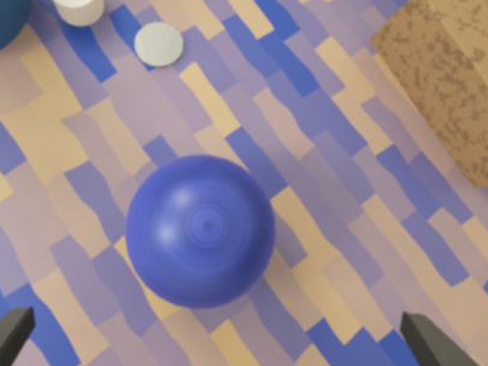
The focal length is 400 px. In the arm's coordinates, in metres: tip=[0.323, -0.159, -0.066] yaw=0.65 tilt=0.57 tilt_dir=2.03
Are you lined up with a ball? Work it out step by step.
Ball: pixel (200, 232)
Going straight down, the gripper lands at: (208, 303)
Offset right in the picture ≈ -0.004 m
Offset up in the picture ≈ 0.022 m
Picture right, in the arm's axes = (cos(yaw), sin(yaw)) = (cos(0.65), sin(0.65)) = (0.796, 0.605)
Picture up, in the arm's axes = (-sin(yaw), cos(yaw)) = (-0.605, 0.796)
Move = offset right × picture right + offset up × picture up = -0.004 × (0.796, 0.605) + 0.022 × (-0.605, 0.796) = (-0.016, 0.015) m
New position = tip + move = (0.323, -0.159) + (-0.016, 0.015) = (0.307, -0.144) m
Length of the move = √((-0.016)² + 0.015²) = 0.022 m
Lined up (within 0.02 m)? 0.022 ≥ 0.02, so no
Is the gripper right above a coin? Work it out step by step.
Coin: pixel (159, 45)
Going straight down, the gripper lands at: (208, 303)
Offset right in the picture ≈ -0.023 m
Offset up in the picture ≈ 0.113 m
Picture right, in the arm's axes = (cos(yaw), sin(yaw)) = (cos(0.65), sin(0.65)) = (0.796, 0.605)
Picture up, in the arm's axes = (-sin(yaw), cos(yaw)) = (-0.605, 0.796)
Move = offset right × picture right + offset up × picture up = -0.023 × (0.796, 0.605) + 0.113 × (-0.605, 0.796) = (-0.087, 0.076) m
New position = tip + move = (0.323, -0.159) + (-0.087, 0.076) = (0.236, -0.083) m
Length of the move = √((-0.087)² + 0.076²) = 0.116 m
Lined up (within 0.02 m)? 0.116 ≥ 0.02, so no
